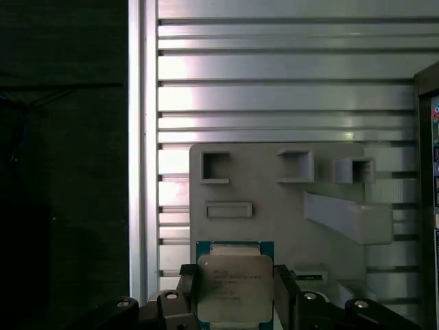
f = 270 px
The estimated depth of the grey fixture plate located at column 274, row 199 from the camera is 33.6 cm.
The estimated distance from the grey fixture plate located at column 274, row 199 to the cpu located at column 234, row 284 is 19.6 cm.
Looking at the point at column 68, row 25 and the cpu located at column 234, row 284, what sits nearer the lens is the cpu located at column 234, row 284.
